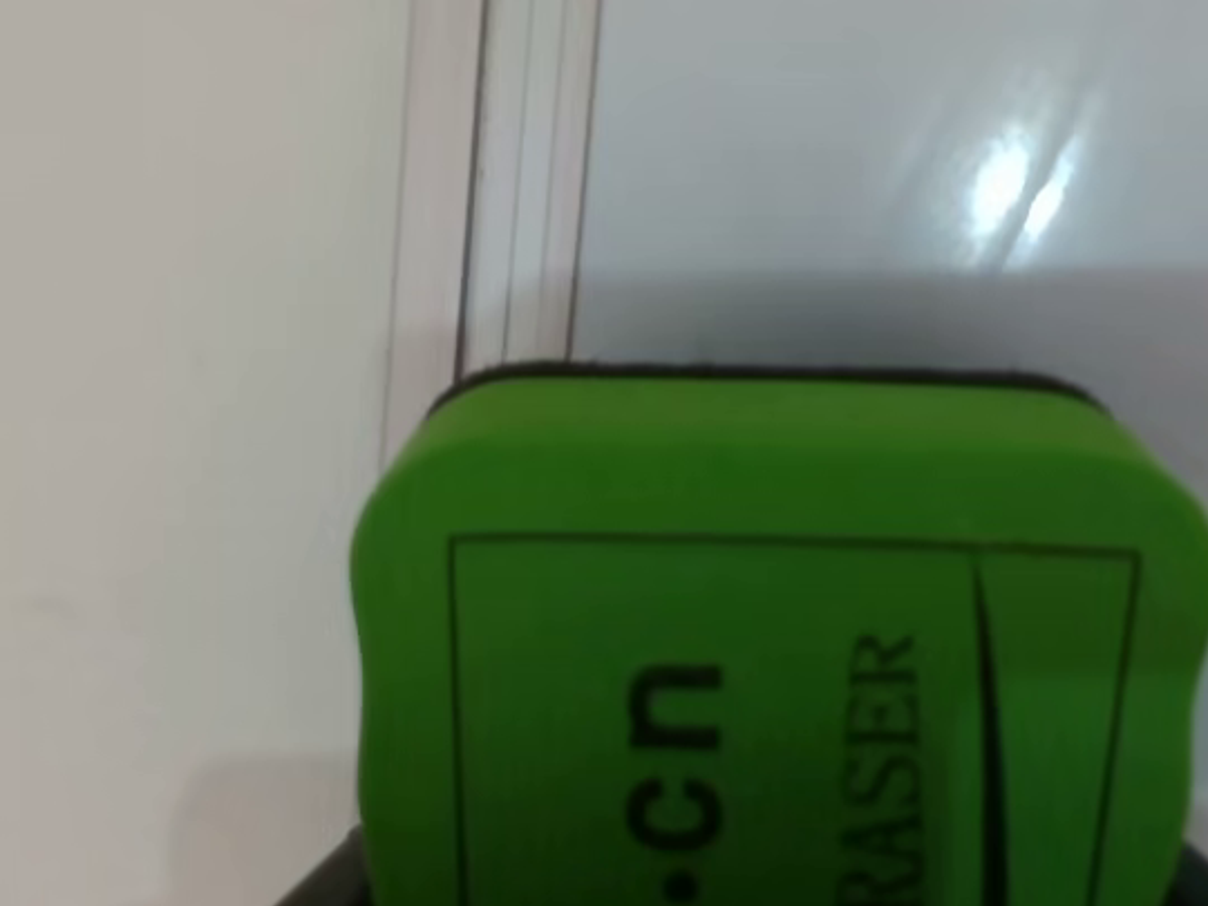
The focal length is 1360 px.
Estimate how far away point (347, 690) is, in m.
0.15
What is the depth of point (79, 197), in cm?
13.9
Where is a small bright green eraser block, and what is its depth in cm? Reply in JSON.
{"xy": [781, 732], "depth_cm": 9.0}
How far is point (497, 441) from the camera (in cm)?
8.6
